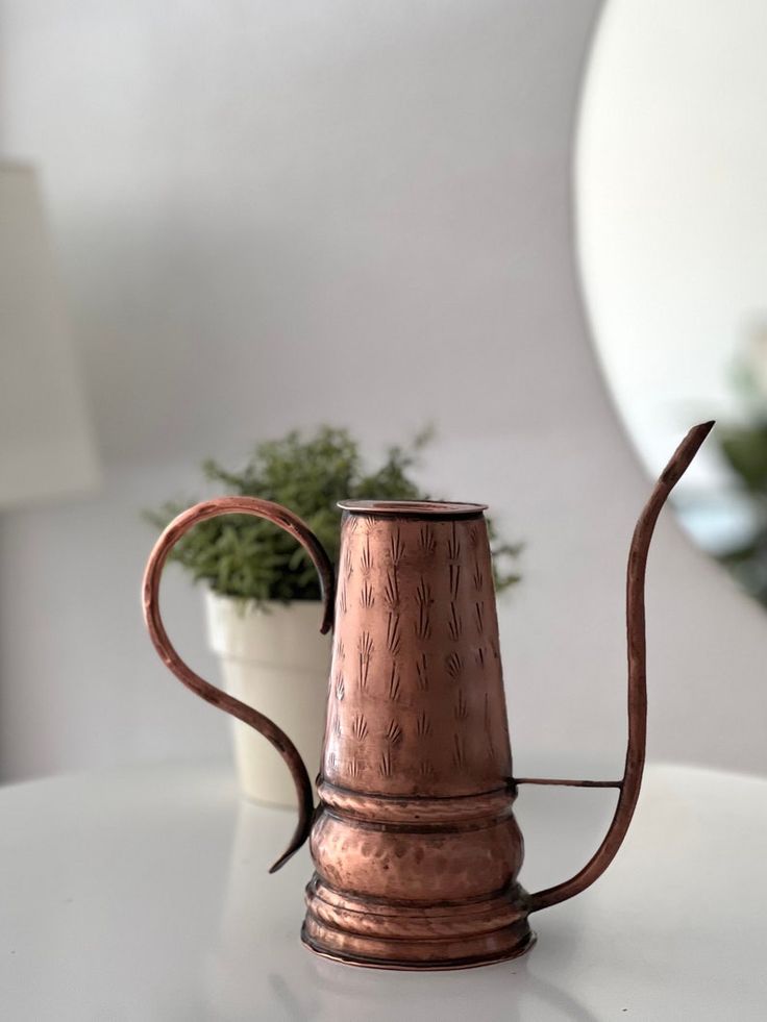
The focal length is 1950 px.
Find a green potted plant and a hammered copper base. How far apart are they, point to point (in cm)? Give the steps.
Green potted plant: pixel (288, 582), depth: about 120.4 cm
Hammered copper base: pixel (420, 964), depth: about 91.2 cm
Difference in the image plane: about 18.4 cm
Depth difference = 120.4 - 91.2 = 29.2 cm
Total distance = sqrt(difference in the image plane^2 + depth difference^2) = sqrt(18.4^2 + 29.2^2) = 34.5 cm
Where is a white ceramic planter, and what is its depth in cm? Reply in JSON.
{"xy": [272, 686], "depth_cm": 120.4}
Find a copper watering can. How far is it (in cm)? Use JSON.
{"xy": [419, 736], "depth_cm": 90.2}
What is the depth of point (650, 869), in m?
1.090
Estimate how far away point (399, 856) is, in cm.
90.2
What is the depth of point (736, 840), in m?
1.150
